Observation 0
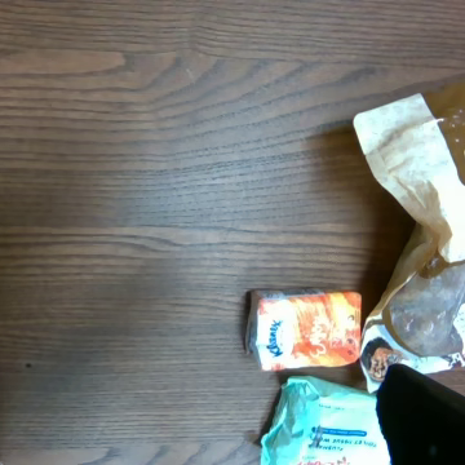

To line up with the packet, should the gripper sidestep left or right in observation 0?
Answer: right
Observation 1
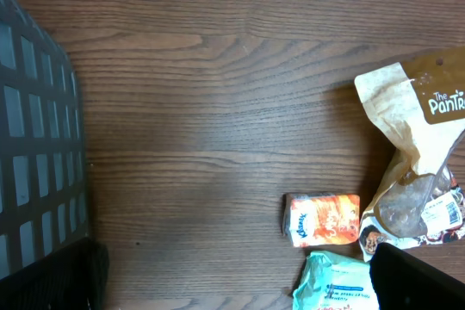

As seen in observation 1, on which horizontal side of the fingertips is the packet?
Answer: right
